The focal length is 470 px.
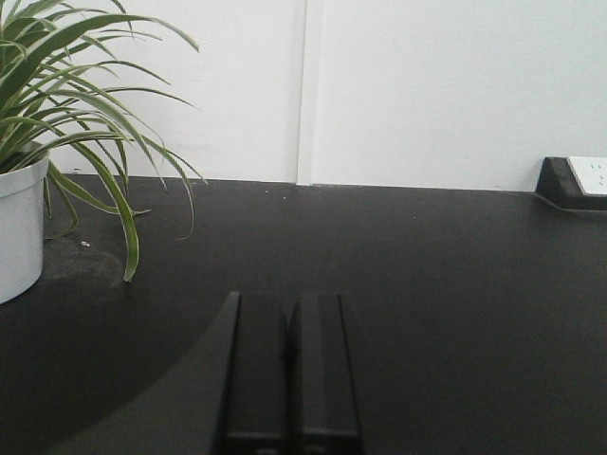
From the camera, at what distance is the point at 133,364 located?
37.4 centimetres

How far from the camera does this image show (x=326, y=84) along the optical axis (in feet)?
2.582

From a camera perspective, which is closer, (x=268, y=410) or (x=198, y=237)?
(x=268, y=410)

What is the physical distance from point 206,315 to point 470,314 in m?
0.259

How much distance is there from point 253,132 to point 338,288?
0.384 metres

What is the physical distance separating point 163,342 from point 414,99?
597 mm

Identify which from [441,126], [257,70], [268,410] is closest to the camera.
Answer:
[268,410]

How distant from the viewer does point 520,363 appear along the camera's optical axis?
399 millimetres

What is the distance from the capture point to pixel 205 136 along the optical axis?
79.4 cm

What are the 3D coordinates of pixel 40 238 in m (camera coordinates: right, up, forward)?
(-0.254, -0.033, 0.474)

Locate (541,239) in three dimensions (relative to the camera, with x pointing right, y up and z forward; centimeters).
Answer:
(34.2, -4.6, 65.1)

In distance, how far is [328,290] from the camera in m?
0.495

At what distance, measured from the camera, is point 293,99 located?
784 mm

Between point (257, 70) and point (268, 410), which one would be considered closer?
point (268, 410)

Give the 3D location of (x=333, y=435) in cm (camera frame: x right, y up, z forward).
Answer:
(0.6, -3.5, 7.2)

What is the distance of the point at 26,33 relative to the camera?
0.413 metres

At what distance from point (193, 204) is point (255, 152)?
0.160m

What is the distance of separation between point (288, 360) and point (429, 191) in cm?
78.1

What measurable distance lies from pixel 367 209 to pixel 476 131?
0.269 m

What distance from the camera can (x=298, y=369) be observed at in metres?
0.087

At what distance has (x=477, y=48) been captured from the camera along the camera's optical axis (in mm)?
786

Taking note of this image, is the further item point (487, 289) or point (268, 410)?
point (487, 289)

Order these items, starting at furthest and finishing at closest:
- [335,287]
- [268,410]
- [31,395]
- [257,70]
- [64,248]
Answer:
[257,70] > [64,248] > [335,287] > [31,395] > [268,410]
